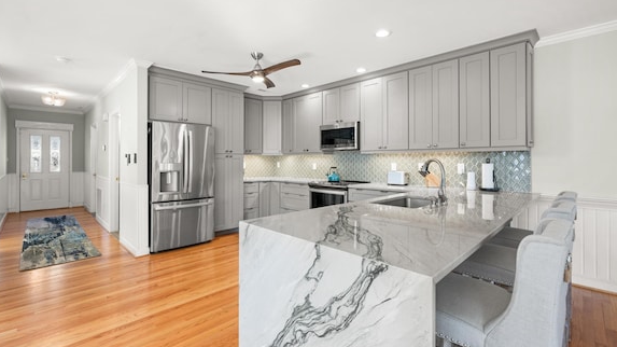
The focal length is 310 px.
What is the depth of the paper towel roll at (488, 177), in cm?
339.8
